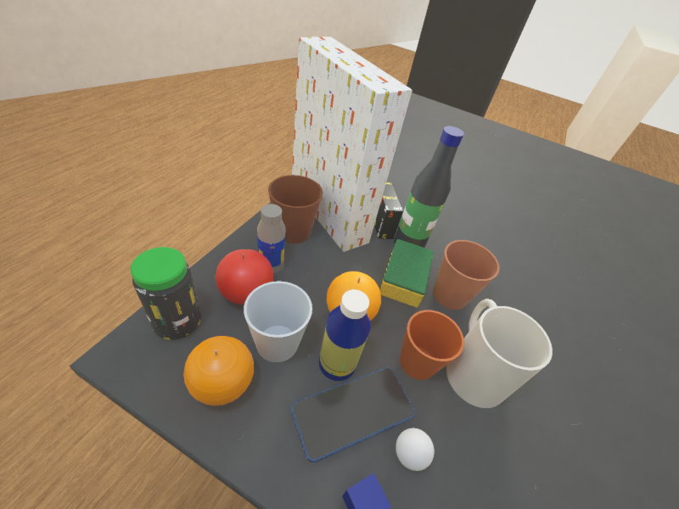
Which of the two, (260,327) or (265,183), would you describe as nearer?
(260,327)

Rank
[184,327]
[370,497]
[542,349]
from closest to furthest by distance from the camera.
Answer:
[370,497], [542,349], [184,327]

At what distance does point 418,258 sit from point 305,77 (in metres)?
0.35

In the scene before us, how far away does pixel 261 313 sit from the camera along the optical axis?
1.560ft

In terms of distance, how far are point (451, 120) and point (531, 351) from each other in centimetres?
85.7

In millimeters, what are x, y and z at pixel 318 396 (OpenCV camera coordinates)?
(-26, 178, 442)

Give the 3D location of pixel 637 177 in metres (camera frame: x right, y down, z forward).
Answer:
(0.858, -0.221, 1.012)

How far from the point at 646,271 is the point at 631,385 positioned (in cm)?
31.7

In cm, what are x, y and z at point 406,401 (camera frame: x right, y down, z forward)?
(8.7, 19.0, 45.3)

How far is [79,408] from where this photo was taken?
1.11 m

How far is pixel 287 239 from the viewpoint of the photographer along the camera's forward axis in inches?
24.57

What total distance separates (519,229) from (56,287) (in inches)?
65.16

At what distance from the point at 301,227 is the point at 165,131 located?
7.017 ft

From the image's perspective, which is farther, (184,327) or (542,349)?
(184,327)

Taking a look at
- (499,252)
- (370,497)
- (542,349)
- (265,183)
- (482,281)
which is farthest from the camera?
(265,183)

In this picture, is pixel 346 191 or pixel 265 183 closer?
pixel 346 191

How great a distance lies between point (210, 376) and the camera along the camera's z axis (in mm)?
381

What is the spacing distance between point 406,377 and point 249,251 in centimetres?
28.4

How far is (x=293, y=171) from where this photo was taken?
71.5 cm

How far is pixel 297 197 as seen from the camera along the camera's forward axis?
64.1 centimetres

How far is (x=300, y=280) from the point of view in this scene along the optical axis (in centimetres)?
57.6

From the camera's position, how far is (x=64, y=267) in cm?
146.7

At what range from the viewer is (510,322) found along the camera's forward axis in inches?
18.26
